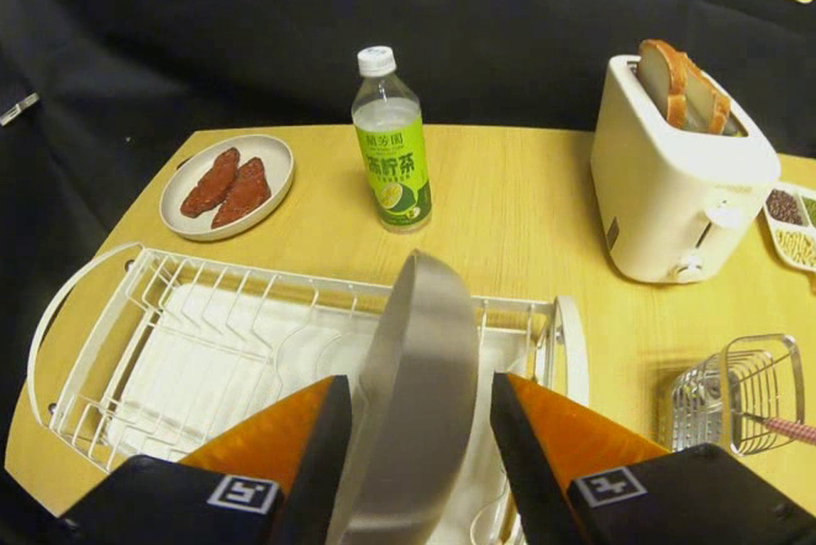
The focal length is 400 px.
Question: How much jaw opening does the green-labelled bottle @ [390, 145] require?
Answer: 5.6 centimeters

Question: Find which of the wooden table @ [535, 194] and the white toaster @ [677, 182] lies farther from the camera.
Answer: the wooden table

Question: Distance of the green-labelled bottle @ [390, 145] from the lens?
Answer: 33.7 centimeters

